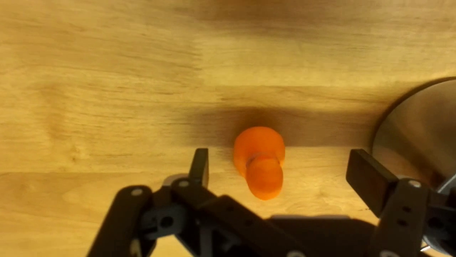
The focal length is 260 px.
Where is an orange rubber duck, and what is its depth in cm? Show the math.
Pixel: (258, 152)
Endpoints: (259, 126), (259, 198)
Span in pixels = 198 - 126 = 72 px
Physical span ≈ 4.8 cm
Distance from the camera = focal length · physical span / span in pixels = 260 · 4.8 / 72 = 17.3 cm
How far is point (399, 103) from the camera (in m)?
0.18
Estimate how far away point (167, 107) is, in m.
0.18
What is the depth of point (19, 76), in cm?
16.9
